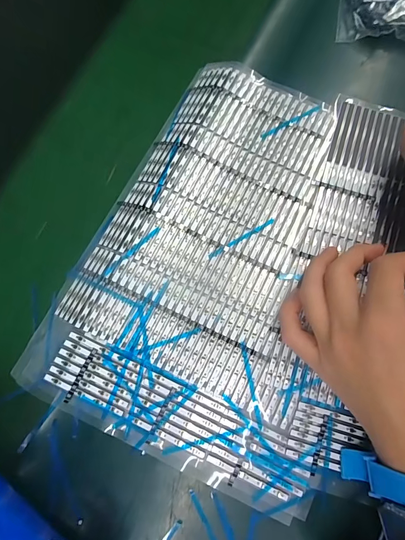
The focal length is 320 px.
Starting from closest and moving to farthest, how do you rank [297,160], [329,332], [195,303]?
[329,332]
[195,303]
[297,160]

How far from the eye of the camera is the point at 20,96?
49.4 cm

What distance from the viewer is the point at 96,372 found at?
236 millimetres

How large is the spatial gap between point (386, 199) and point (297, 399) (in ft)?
0.579

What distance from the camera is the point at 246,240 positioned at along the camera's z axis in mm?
256

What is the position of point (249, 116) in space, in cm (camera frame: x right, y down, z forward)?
(4.4, -12.9, 28.6)

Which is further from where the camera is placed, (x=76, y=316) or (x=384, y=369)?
(x=76, y=316)

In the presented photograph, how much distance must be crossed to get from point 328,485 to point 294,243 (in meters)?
0.175

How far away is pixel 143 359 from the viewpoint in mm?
237

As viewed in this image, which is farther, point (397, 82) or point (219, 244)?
point (397, 82)

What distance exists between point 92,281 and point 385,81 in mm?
317

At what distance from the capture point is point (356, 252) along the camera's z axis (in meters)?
0.217

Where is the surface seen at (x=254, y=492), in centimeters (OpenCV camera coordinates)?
(3.7, 15.3, 20.7)

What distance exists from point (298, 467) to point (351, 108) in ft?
0.962

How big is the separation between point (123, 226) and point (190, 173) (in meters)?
0.068

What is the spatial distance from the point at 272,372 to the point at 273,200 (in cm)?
13.6

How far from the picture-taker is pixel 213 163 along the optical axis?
27.5 cm

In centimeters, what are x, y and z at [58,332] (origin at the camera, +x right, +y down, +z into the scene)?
(-10.1, 4.8, 24.7)

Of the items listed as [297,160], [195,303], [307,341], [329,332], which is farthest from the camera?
[297,160]

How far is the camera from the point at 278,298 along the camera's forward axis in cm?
24.2

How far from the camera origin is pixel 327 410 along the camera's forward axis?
0.214m

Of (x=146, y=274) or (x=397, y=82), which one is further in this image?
(x=397, y=82)

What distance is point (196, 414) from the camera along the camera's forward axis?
22.4 cm
